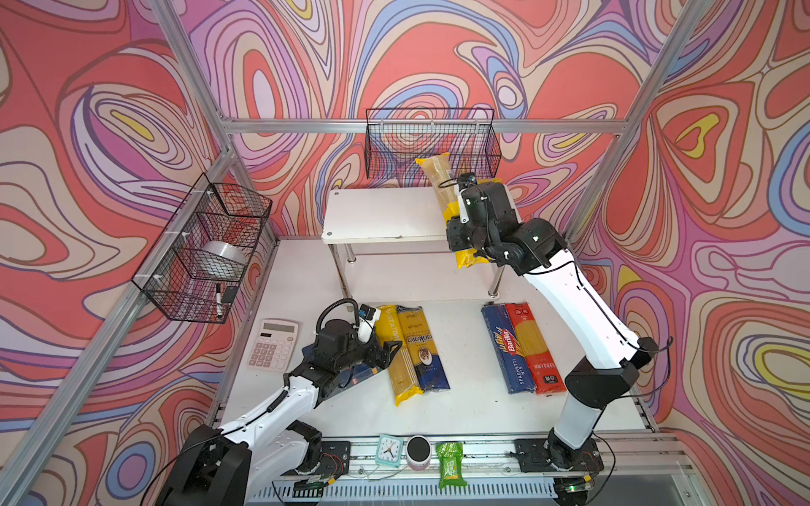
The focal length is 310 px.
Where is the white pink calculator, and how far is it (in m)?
(273, 351), 0.904 m
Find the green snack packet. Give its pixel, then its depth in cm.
(451, 454), 74.3 cm
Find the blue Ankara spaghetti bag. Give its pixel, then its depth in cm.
(430, 375), 86.1 cm
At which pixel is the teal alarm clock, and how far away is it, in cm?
(389, 448), 74.3 cm
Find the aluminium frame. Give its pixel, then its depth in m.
(84, 382), 0.504 m
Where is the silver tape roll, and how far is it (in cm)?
(218, 248), 75.2 cm
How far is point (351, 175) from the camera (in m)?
1.067
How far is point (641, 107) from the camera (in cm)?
87.5
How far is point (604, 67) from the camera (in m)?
0.828
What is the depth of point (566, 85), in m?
0.858
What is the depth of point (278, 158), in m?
1.010
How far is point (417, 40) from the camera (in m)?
0.787
